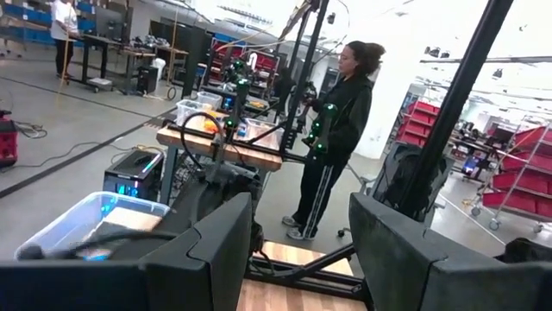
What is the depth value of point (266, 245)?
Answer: about 0.886 m
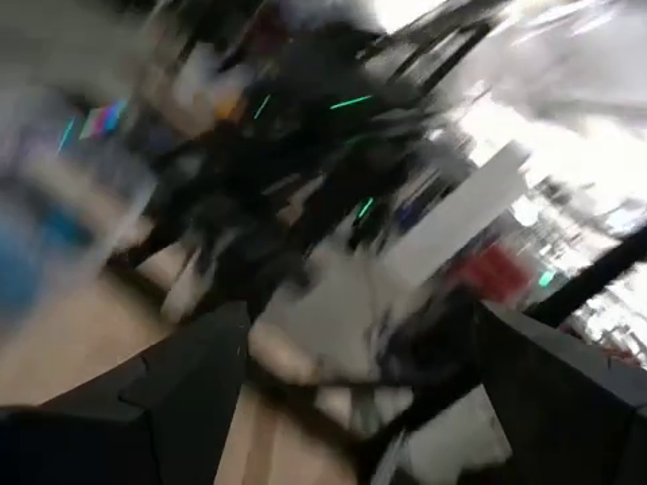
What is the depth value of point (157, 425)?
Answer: about 0.060 m
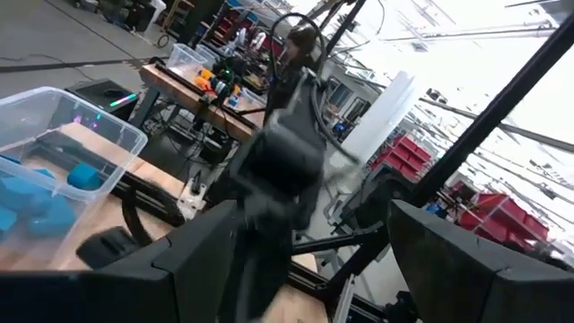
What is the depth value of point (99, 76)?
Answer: about 3.056 m
